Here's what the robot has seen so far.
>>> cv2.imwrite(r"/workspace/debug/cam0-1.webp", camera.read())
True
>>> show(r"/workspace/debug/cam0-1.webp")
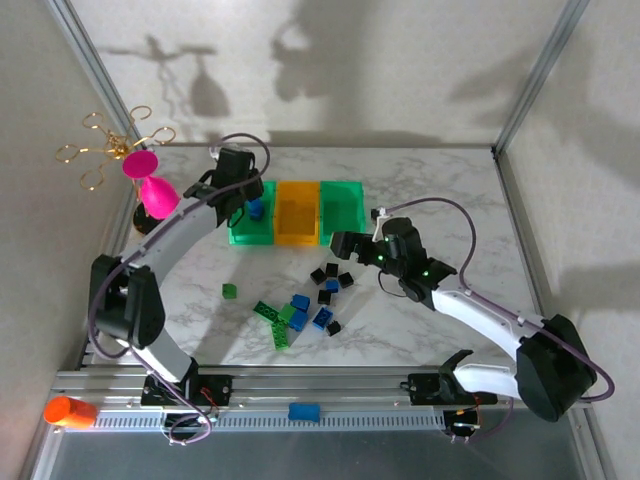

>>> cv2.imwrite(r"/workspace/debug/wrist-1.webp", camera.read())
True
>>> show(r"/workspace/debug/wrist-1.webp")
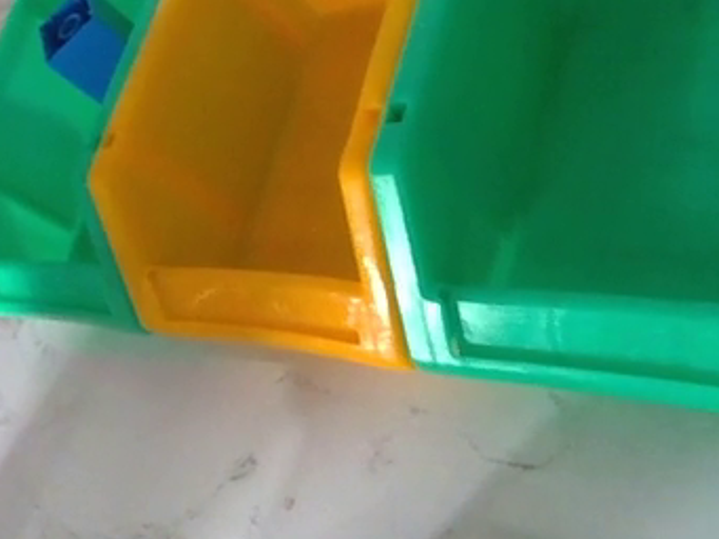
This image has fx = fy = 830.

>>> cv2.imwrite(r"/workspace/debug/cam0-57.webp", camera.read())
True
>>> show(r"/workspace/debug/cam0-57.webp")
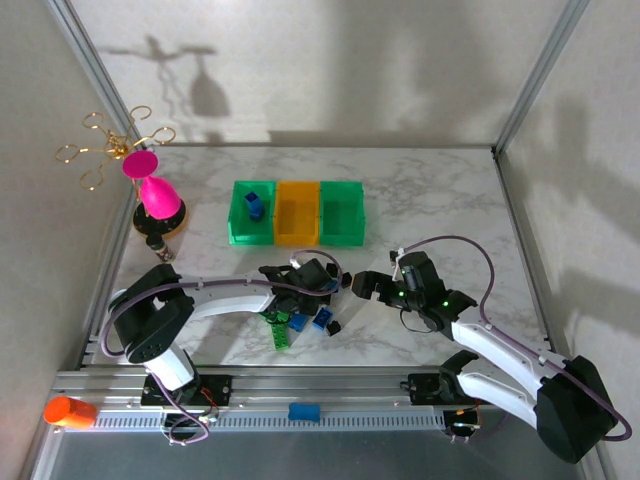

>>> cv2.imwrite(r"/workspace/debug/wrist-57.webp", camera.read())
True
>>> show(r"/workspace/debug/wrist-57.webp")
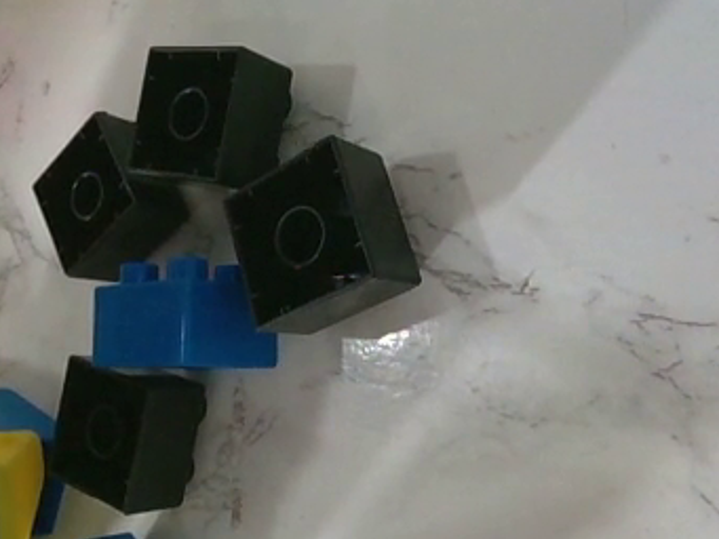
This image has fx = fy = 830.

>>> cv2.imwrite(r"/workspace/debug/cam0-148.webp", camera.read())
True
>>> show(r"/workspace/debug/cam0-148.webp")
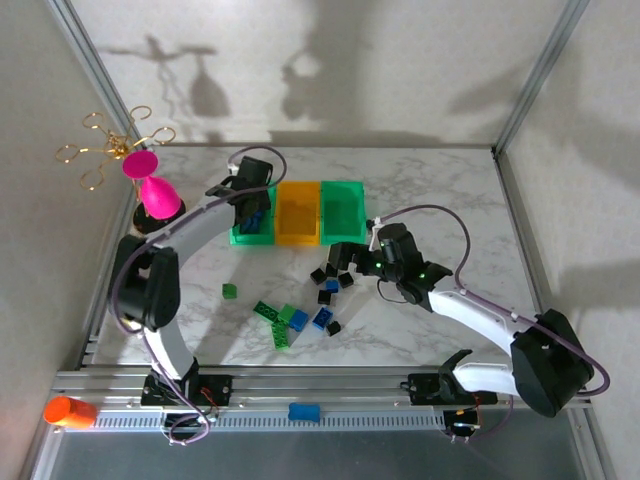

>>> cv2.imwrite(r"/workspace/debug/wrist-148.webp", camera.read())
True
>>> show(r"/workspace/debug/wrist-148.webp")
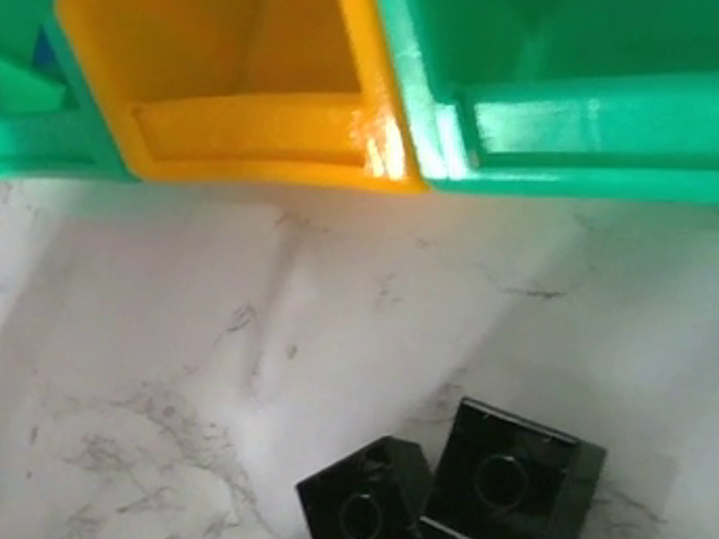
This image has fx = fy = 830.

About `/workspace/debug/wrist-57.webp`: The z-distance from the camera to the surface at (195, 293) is eighteen centimetres.
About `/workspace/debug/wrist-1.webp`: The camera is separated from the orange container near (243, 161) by thirty-five centimetres.
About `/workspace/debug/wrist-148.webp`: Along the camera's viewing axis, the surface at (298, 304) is twenty-eight centimetres out.
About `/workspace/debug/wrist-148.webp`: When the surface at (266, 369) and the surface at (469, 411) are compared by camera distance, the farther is the surface at (266, 369).
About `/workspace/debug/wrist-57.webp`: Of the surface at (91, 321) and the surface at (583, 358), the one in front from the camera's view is the surface at (583, 358).
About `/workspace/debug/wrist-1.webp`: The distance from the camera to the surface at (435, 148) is twenty-three centimetres.
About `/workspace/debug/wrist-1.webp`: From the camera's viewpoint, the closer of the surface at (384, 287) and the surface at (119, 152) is the surface at (384, 287).
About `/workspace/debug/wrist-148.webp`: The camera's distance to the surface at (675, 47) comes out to twenty-three centimetres.
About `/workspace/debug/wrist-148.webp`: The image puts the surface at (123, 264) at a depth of thirty-three centimetres.
